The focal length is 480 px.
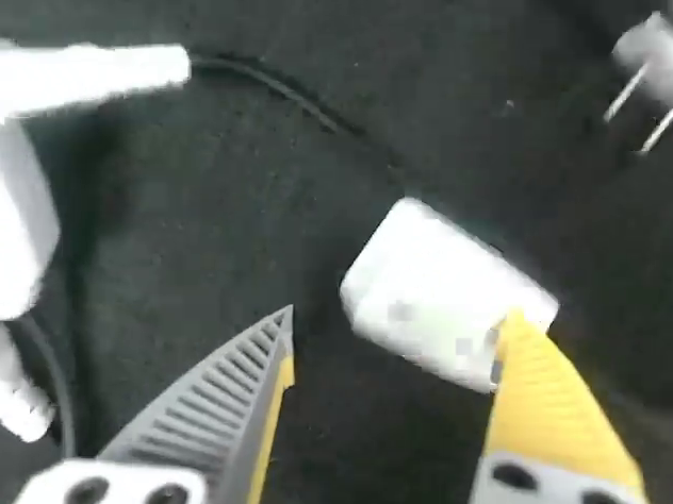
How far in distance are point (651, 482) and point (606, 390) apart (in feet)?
0.162

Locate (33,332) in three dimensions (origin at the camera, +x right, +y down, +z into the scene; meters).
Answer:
(-0.083, 0.022, 0.131)

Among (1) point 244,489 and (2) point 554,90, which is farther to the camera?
(2) point 554,90

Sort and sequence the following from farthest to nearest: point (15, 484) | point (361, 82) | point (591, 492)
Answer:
point (15, 484)
point (361, 82)
point (591, 492)

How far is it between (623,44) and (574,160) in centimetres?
2.9

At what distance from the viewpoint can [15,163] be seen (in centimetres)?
9.7

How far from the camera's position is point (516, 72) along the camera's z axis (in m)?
0.120

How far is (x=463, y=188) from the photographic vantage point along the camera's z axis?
0.422 feet

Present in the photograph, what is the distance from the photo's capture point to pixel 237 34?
0.361 ft

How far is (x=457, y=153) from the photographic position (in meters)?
0.125

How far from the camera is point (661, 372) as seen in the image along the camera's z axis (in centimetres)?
15.8

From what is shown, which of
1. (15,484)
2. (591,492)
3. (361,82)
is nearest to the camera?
(591,492)

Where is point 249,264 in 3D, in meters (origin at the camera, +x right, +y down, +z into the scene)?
(-0.023, 0.003, 0.130)

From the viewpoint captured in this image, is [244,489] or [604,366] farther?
[604,366]

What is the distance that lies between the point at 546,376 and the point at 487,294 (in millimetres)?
34

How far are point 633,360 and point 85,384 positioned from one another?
16.5cm

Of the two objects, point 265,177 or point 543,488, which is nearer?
point 543,488

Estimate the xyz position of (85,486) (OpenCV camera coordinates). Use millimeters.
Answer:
(-36, 34, 70)

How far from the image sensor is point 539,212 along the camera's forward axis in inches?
5.26

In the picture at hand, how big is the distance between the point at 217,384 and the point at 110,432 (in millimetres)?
70

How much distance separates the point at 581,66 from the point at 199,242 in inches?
4.17

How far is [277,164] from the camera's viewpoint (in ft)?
0.397

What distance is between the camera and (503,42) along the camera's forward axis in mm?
117
